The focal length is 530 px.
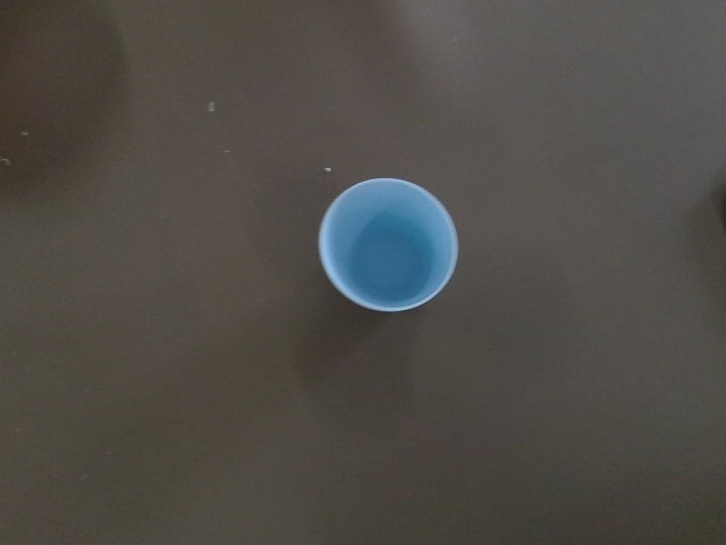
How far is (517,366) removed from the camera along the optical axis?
1.201ft

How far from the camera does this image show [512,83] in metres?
0.389

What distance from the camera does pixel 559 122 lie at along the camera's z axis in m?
0.384

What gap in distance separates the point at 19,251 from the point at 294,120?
0.227 metres

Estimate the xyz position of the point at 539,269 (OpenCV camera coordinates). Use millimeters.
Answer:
(124, -4, 373)

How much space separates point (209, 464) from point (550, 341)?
9.98 inches

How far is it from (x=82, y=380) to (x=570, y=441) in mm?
346

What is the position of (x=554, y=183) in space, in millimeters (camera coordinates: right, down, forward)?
(137, -66, 379)

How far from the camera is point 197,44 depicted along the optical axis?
0.404 meters

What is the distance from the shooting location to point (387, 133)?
1.278ft

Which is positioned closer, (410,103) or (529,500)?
(529,500)

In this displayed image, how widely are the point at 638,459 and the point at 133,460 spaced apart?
0.348 meters

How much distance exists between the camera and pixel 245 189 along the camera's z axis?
39.0 centimetres

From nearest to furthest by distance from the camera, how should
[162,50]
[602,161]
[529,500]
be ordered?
1. [529,500]
2. [602,161]
3. [162,50]

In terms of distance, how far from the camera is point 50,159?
0.400 metres

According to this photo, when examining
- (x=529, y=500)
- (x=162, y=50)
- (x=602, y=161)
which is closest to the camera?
(x=529, y=500)

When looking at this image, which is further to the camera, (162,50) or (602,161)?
(162,50)

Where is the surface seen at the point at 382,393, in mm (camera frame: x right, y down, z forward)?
(13, 82, 369)

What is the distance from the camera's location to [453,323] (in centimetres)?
37.2

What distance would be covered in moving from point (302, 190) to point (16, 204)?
218 millimetres

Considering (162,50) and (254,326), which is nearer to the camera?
(254,326)

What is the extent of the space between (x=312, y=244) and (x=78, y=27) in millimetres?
254

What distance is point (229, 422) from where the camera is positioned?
14.63 inches
